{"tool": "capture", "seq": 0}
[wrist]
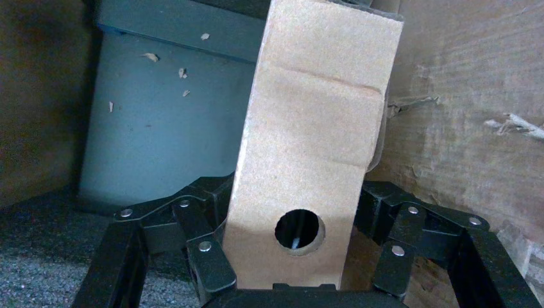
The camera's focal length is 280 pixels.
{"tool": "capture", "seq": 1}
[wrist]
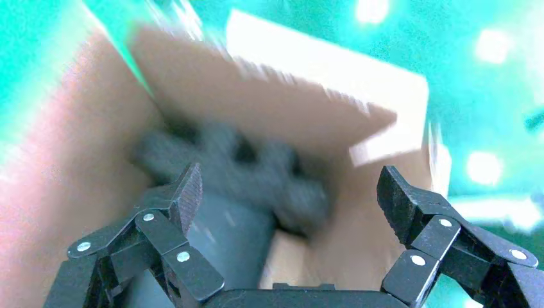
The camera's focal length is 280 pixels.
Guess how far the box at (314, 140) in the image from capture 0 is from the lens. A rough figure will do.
5 inches
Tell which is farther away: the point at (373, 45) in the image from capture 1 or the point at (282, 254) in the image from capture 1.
The point at (373, 45) in the image from capture 1
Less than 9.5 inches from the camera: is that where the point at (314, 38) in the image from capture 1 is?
Nope
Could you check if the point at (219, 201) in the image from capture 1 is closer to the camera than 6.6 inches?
Nope
